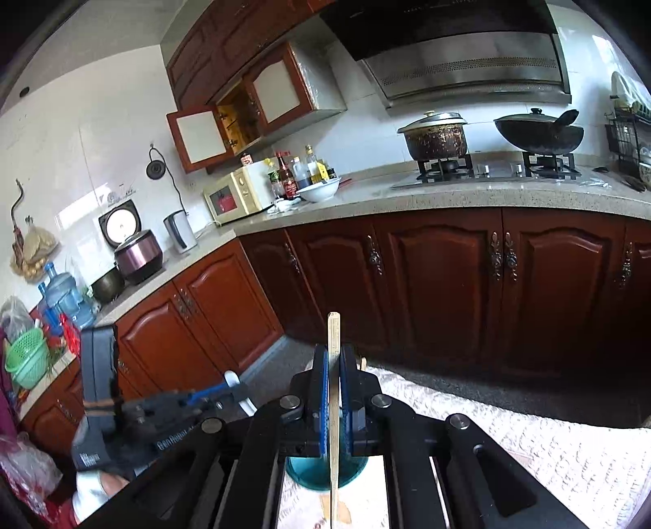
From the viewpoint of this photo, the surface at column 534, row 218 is 45 centimetres away.
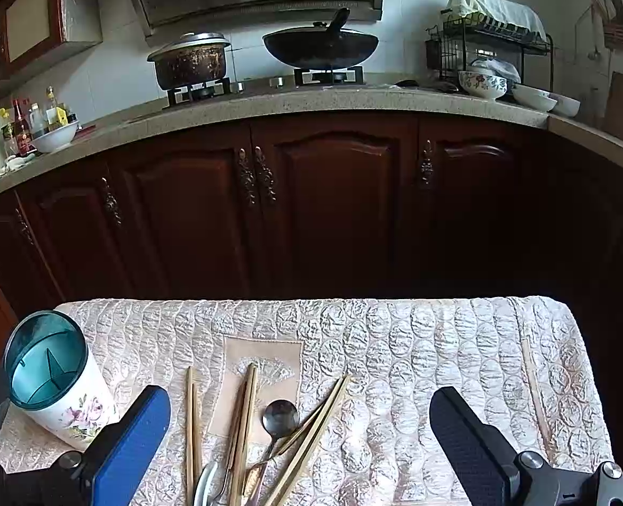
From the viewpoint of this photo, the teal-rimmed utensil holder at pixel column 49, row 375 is 29 centimetres away.
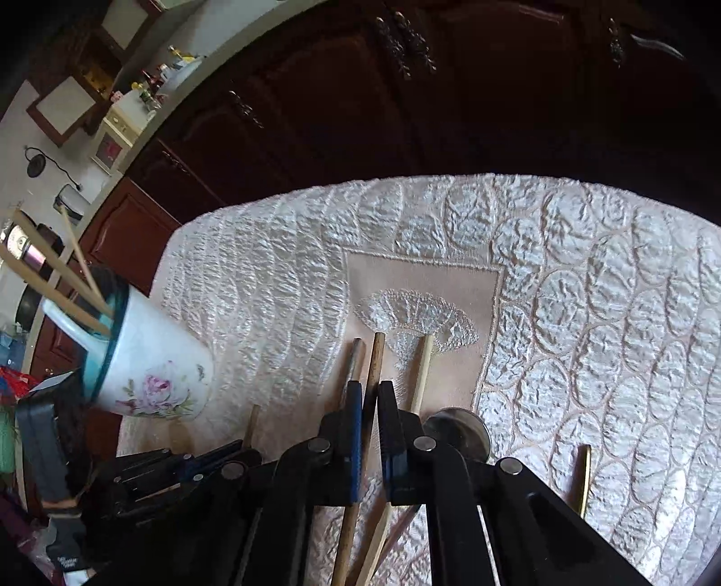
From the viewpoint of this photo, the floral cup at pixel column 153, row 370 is 17 centimetres away.
